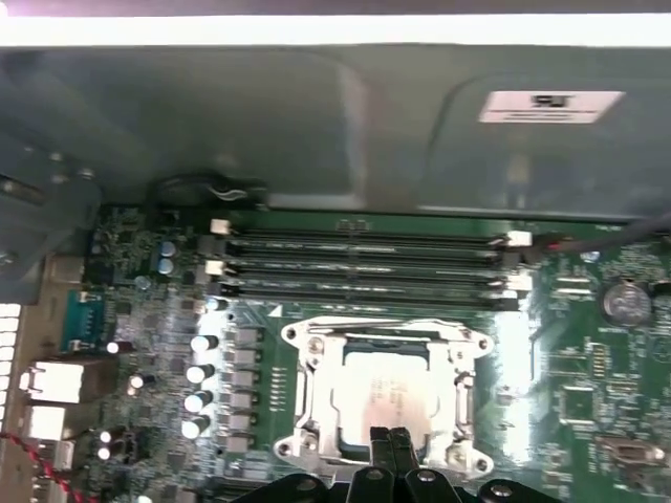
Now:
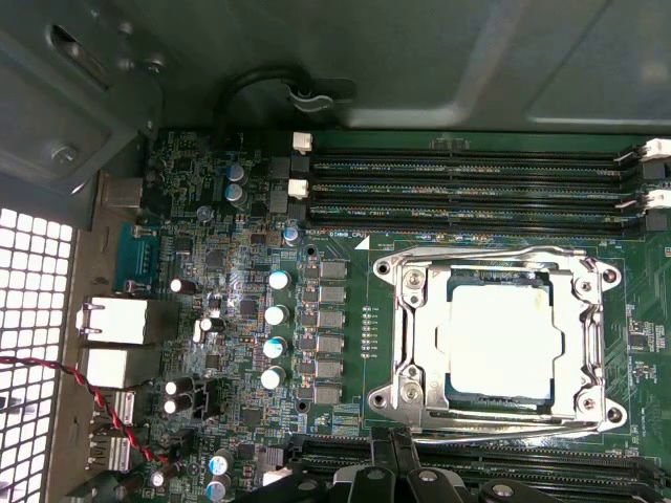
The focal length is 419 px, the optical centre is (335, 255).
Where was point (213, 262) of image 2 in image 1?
[149, 324]
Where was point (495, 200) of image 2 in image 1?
[387, 277]
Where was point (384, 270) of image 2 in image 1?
[291, 336]
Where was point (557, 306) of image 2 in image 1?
[433, 371]
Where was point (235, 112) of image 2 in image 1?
[167, 197]
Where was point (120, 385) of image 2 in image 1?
[58, 438]
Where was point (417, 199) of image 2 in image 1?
[322, 275]
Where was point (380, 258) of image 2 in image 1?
[288, 324]
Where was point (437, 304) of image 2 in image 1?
[334, 367]
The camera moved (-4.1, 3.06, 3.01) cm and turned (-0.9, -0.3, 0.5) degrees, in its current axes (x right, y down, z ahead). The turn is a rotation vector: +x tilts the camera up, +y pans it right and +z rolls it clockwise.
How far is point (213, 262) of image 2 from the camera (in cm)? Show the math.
Same point in image 1: (149, 324)
Lens distortion: small
With the camera's turn undone = (149, 324) rotated by (0.9, 0.3, -0.5) degrees = (153, 319)
Disparity in x = 153 - 213 = -60 px
Pixels from centre = 153 - 335 = -182 px
Depth = (focal length * move right - pixels from centre * move ahead) / disparity = (419 * (-4.1) - (-182) * 3.01) / (-60) = (-1717.9 - (-547.82)) / (-60) = -1170.08 / (-60) = 19.5 cm
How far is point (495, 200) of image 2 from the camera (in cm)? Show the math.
Same point in image 1: (387, 277)
Lens distortion: small
With the camera's turn undone = (387, 277) rotated by (0.9, 0.3, -0.5) degrees = (389, 270)
Disparity in x = 389 - 495 = -106 px
Pixels from centre = 389 - 335 = 54 px
Depth = (focal length * move right - pixels from centre * move ahead) / disparity = (419 * (-4.1) - 54 * 3.01) / (-106) = (-1717.9 - 162.54) / (-106) = -1880.44 / (-106) = 17.7 cm
